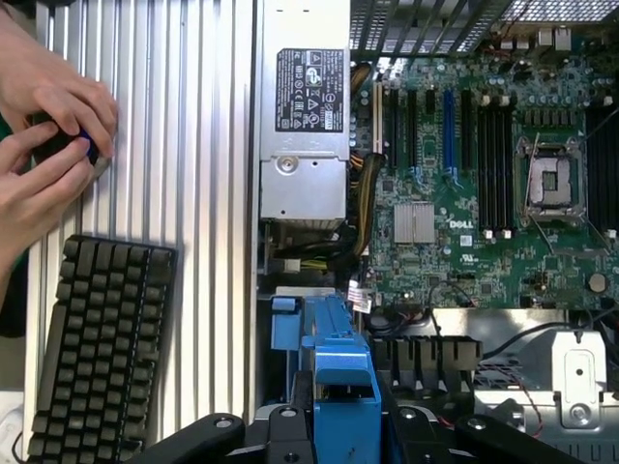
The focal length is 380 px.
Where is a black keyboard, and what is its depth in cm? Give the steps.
Position in the image: (114, 287)
Edges: (46, 345), (155, 365)
Size in pixels = √((155 - 46)² + (365 - 345)²) = 111 px
Physical size ≈ 11.9 cm
Depth = focal length × physical size / size in pixels = 380 × 11.9 / 111 = 40.7 cm
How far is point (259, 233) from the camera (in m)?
0.28
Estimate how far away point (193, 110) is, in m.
0.45
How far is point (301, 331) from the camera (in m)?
0.28
